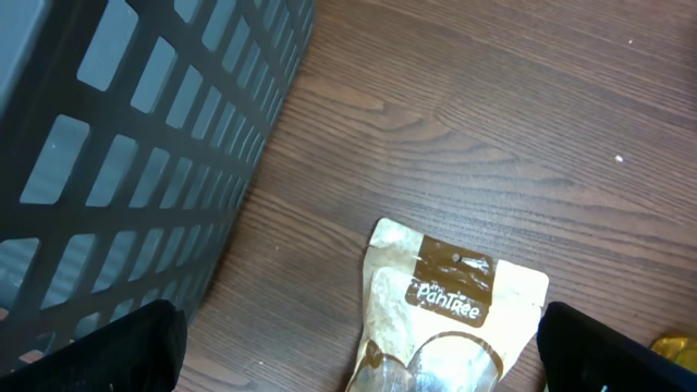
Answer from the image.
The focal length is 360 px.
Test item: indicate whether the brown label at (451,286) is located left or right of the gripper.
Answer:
right
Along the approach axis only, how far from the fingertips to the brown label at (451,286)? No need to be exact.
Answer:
167 mm
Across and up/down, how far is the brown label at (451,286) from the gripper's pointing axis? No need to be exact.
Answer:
right by 87 mm / down by 130 mm
